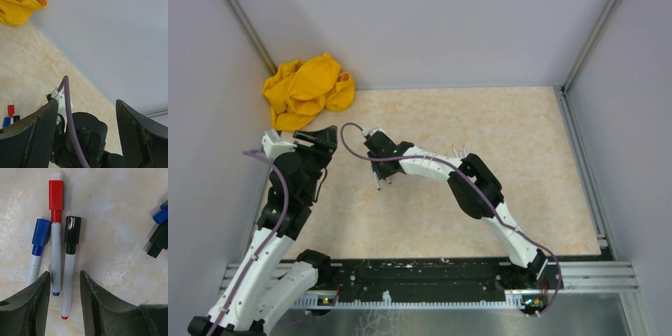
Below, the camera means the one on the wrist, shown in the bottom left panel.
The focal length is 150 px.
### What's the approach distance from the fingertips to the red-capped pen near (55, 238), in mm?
Close to 18 millimetres.

